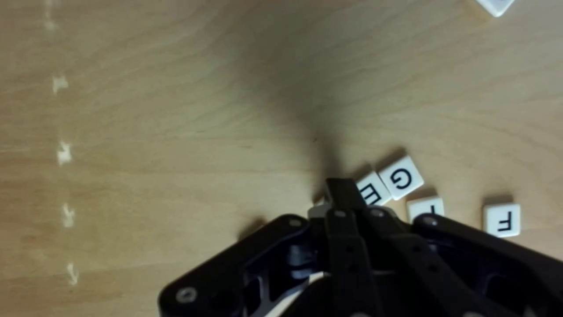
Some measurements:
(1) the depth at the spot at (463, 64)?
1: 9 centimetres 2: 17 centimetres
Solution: 2: 17 centimetres
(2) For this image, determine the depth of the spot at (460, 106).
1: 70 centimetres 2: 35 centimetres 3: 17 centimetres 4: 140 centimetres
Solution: 3: 17 centimetres
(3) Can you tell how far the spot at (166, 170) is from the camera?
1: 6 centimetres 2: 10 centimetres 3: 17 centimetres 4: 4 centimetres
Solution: 3: 17 centimetres
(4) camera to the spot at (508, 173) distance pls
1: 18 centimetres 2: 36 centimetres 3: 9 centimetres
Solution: 1: 18 centimetres
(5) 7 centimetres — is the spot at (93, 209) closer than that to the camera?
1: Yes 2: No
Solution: 2: No
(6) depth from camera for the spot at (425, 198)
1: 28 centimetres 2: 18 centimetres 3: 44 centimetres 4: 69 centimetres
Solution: 2: 18 centimetres
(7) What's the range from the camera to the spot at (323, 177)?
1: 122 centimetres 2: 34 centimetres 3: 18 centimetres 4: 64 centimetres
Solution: 3: 18 centimetres
